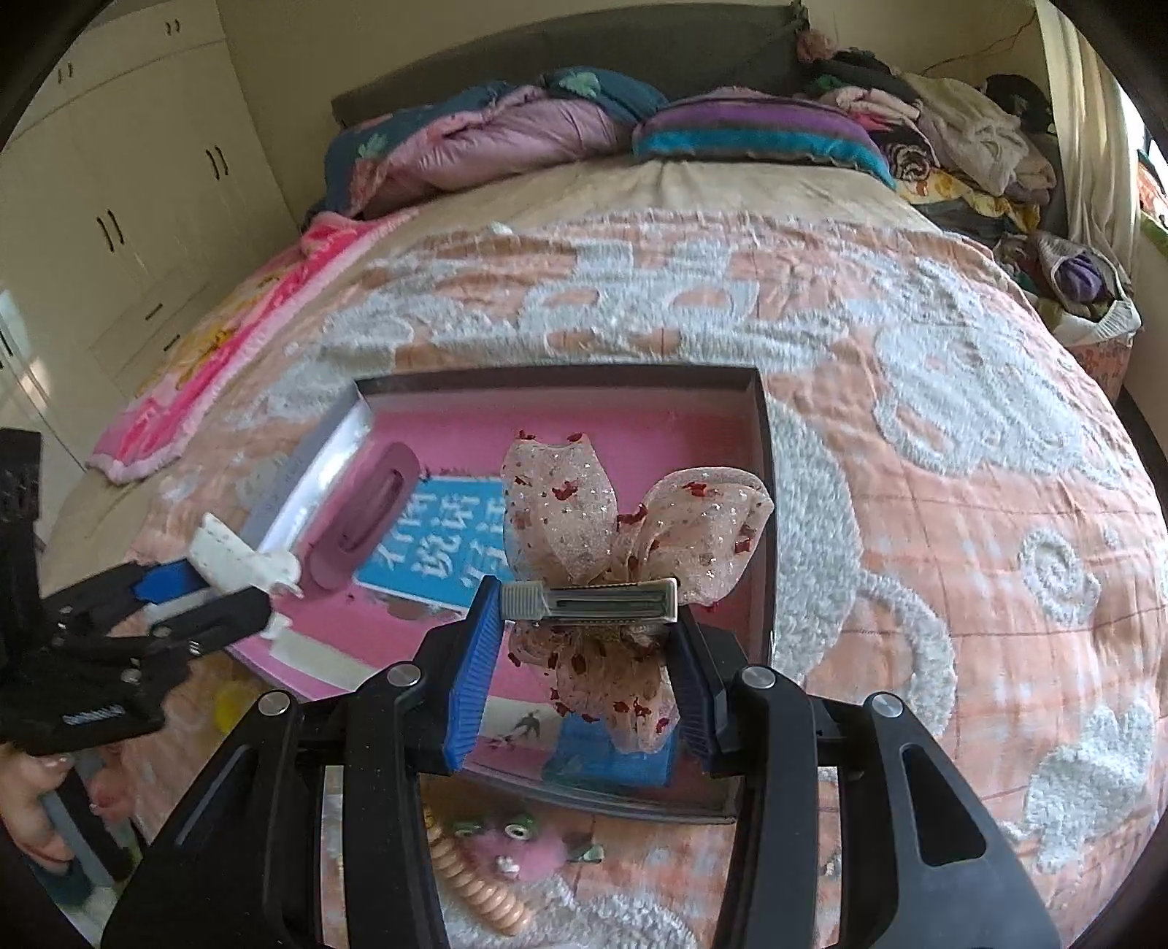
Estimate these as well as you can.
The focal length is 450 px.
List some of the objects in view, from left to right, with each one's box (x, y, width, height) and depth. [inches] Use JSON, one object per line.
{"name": "pink box", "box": [234, 366, 543, 455], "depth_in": 10.6}
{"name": "mauve hair clip", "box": [302, 442, 119, 153], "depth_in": 10.0}
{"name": "pink folded quilt", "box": [348, 85, 282, 134], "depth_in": 35.3}
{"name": "striped purple pillow", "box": [633, 88, 262, 100], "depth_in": 28.4}

